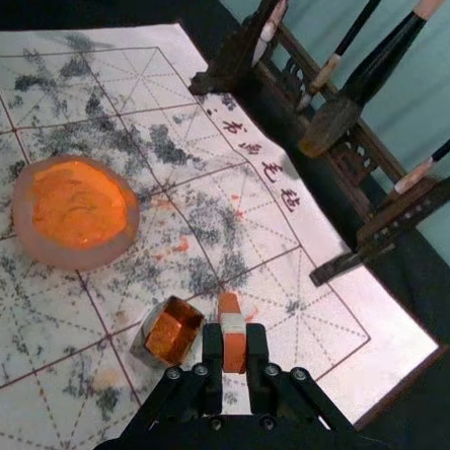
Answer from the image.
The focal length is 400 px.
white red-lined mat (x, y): (x=399, y=346)
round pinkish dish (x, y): (x=66, y=256)
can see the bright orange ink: Yep
